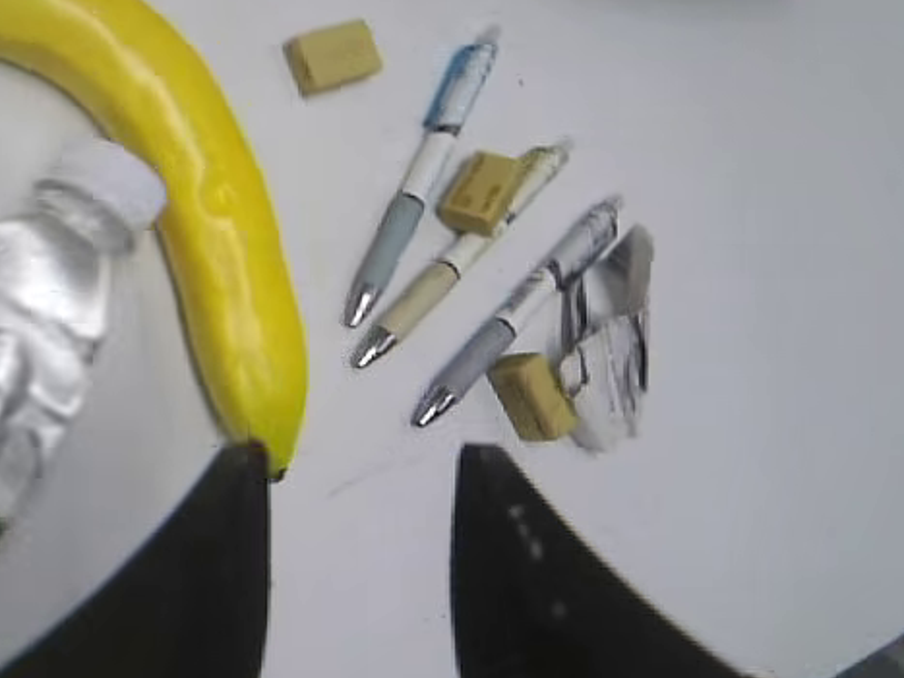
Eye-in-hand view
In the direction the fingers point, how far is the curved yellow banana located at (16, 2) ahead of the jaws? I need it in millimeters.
189 millimeters.
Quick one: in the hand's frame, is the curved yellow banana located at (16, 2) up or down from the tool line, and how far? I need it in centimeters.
4.4 centimeters up.
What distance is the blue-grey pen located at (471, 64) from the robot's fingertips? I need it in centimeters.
30.9 centimeters.
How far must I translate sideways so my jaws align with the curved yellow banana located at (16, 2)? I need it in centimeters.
9.9 centimeters left.
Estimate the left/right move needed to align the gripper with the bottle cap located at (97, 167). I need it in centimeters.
7.5 centimeters left.
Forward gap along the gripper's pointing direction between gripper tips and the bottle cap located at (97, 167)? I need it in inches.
6.7 inches.
